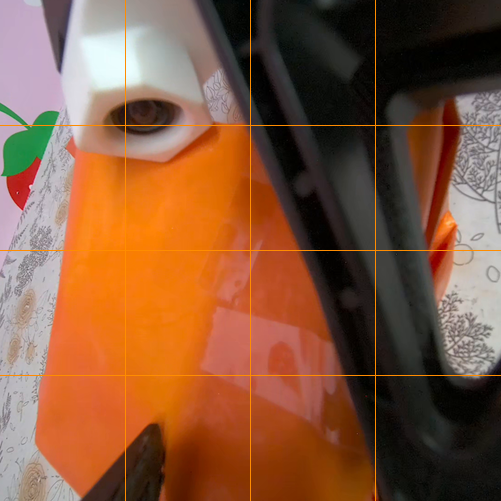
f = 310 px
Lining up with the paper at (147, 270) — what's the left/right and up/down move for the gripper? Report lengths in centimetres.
4.3 cm left; 3.5 cm up.

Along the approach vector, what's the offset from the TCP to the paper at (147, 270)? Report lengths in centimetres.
3.9 cm.

